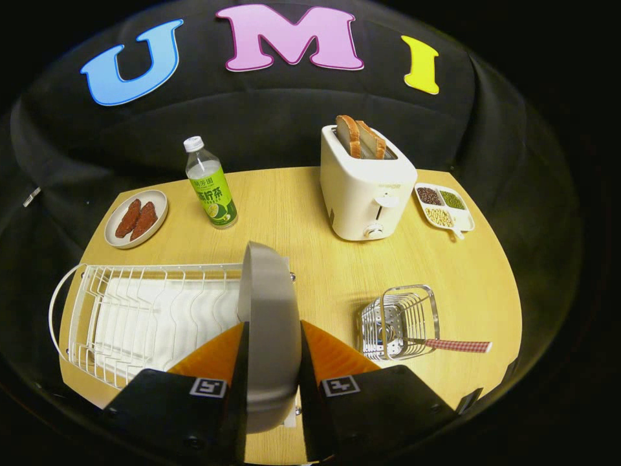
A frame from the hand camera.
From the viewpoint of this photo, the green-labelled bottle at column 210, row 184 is 300 mm away.
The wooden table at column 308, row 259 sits 352 mm from the camera.
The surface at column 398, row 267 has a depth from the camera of 346 mm.
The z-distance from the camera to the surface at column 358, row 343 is 255 mm.
